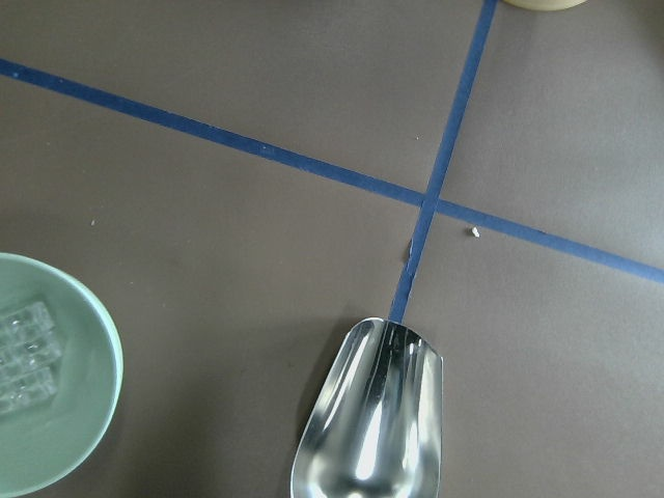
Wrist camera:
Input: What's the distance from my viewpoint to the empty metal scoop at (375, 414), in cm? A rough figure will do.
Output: I'd estimate 32 cm.
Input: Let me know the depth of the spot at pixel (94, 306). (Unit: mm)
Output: I'd estimate 282 mm.
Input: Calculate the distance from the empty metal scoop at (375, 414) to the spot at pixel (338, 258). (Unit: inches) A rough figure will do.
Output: Somewhere around 4 in.
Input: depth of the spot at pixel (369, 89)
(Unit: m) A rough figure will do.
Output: 0.34 m, roughly.
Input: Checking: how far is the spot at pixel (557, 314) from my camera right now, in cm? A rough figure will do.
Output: The spot at pixel (557, 314) sits about 36 cm away.
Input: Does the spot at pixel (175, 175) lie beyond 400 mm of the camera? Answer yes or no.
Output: no
